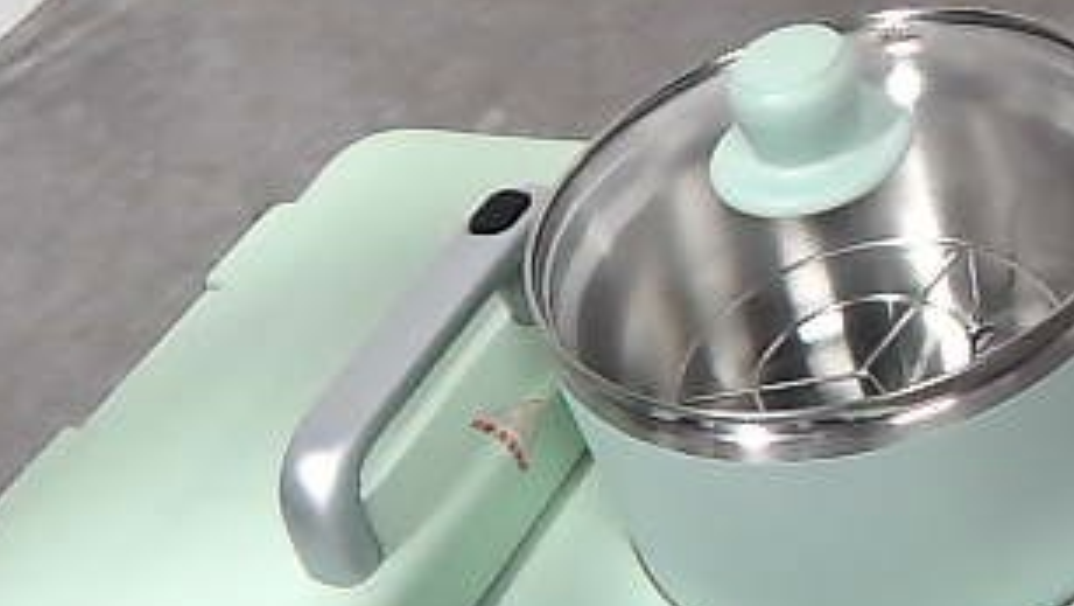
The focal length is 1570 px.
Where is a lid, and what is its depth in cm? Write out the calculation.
Location: (862, 225)
Opposite edges: (783, 28), (914, 423)
Size in pixels = sqrt((914 - 783)^2 + (423 - 28)^2) = 416 px
Real size: about 9.9 cm
Depth = focal length * real size / size in pixels = 1570 * 9.9 / 416 = 37.4 cm
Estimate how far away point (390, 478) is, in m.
0.442
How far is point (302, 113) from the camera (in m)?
0.822
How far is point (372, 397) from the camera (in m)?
0.434
